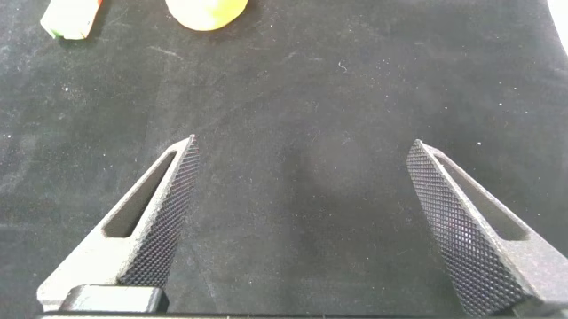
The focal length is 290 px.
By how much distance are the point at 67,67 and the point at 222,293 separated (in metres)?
0.222

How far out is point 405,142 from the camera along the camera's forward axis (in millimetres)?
220

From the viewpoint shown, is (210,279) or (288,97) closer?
(210,279)

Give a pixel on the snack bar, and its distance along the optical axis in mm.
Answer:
[71, 18], 234 mm

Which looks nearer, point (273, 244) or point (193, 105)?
point (273, 244)

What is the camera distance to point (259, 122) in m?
0.223

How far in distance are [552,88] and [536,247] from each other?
244 millimetres

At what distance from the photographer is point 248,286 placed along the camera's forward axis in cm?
18.0

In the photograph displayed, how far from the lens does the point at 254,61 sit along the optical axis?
245 millimetres

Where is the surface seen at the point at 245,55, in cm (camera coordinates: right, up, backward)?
(-3.2, 9.2, -24.7)

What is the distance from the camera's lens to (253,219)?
19.6cm

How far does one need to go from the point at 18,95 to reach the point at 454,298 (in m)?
0.351

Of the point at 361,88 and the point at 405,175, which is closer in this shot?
the point at 405,175

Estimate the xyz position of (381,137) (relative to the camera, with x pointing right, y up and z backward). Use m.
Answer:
(0.076, 0.019, -0.221)

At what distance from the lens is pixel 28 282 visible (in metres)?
0.178

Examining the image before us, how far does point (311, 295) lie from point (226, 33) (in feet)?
0.732

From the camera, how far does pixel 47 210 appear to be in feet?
0.636

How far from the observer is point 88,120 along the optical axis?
0.721 feet
